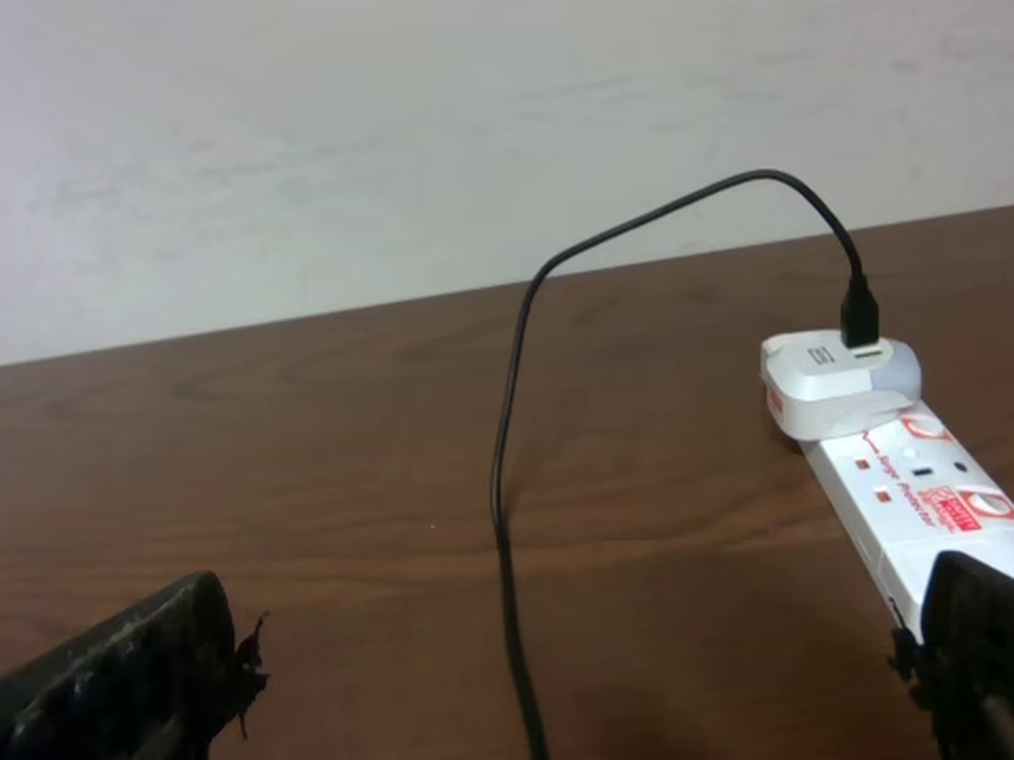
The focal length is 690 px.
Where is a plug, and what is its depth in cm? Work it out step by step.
Pixel: (841, 389)
Edges: (768, 392), (920, 367)
Size in the image = √((920 - 768)² + (392 - 367)²) = 154 px
Real size ≈ 7.2 cm
Depth = focal length × real size / size in the image = 690 × 7.2 / 154 = 32.3 cm
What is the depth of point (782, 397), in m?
0.331
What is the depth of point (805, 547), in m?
0.305
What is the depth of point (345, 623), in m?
0.316
